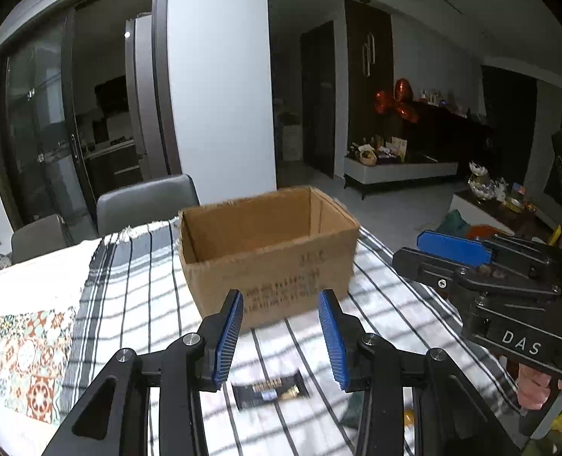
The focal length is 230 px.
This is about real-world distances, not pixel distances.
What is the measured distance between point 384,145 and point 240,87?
191.1 cm

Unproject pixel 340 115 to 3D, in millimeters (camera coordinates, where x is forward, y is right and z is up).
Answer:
(2386, 676, 1288)

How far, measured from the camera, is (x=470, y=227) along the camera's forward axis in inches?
17.76

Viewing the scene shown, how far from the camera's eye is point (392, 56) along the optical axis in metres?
1.932

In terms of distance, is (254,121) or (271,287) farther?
(254,121)

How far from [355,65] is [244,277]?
8.427 feet

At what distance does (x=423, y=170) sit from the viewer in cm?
245.7

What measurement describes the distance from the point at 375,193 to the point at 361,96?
3.660ft

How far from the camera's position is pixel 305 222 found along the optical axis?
0.439 metres

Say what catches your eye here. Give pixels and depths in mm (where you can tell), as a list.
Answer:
- patterned mat (24, 357)
- open cardboard box (269, 252): 259 mm
- black snack bar (270, 389): 240 mm

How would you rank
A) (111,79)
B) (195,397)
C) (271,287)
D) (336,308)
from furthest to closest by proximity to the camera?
(111,79) > (271,287) > (336,308) > (195,397)

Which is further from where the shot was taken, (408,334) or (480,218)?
(480,218)

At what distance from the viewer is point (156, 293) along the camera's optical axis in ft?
1.300

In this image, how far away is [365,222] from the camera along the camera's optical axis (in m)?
1.981

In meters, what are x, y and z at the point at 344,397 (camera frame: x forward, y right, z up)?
(0.230, 0.081, -0.213)

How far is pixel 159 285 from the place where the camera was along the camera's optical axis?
41.4 cm

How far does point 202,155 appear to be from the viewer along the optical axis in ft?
4.240

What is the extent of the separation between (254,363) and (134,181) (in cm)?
333.2
